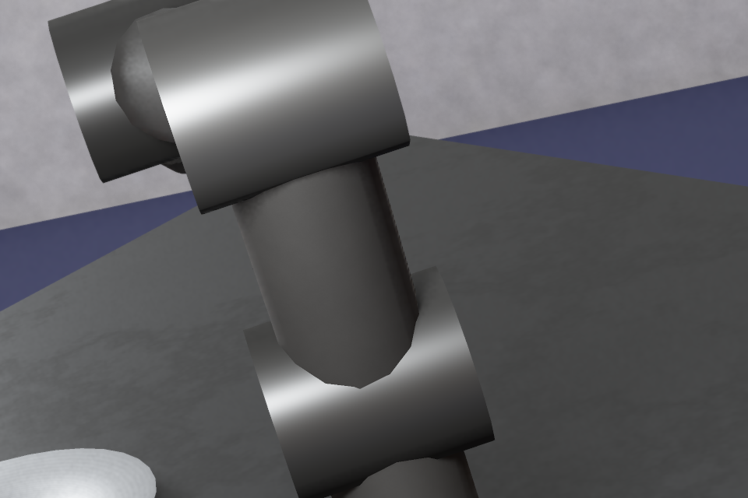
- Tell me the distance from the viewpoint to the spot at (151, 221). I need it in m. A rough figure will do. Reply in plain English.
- It's 4.6 m away.
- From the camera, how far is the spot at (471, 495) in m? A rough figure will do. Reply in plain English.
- Estimated at 1.5 m.
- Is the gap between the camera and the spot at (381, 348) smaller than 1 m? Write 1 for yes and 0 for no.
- 0
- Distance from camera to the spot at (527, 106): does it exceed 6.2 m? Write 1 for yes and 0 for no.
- 0
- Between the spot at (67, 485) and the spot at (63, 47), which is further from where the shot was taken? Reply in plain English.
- The spot at (67, 485), by depth.
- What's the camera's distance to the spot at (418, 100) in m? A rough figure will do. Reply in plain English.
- It's 4.6 m away.
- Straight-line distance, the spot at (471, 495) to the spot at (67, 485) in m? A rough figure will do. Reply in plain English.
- I'd say 0.5 m.
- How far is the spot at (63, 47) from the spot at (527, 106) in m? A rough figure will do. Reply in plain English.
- It's about 3.0 m.
